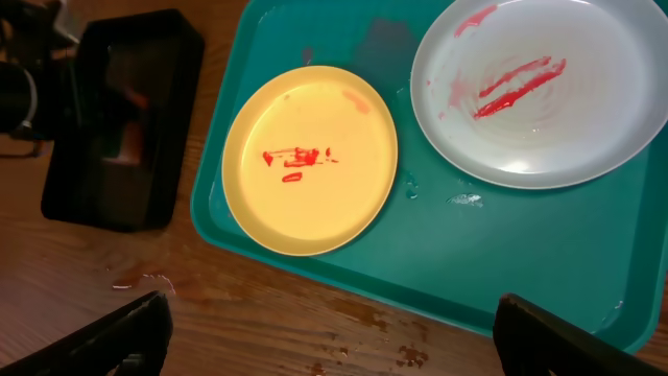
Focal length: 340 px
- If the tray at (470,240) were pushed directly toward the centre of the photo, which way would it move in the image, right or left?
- Left.
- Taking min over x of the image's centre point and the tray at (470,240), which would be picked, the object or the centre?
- The centre.
